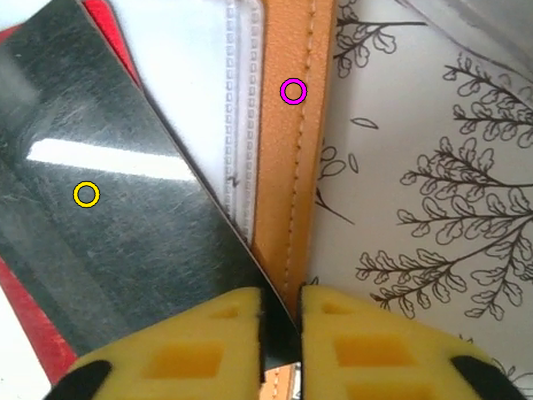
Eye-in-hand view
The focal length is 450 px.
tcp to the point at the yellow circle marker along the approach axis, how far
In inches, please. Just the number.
0.3

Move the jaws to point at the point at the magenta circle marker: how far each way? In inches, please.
right 0.1, then up 1.8

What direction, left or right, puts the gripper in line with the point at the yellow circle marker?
left

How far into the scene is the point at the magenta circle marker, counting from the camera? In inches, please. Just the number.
3.2

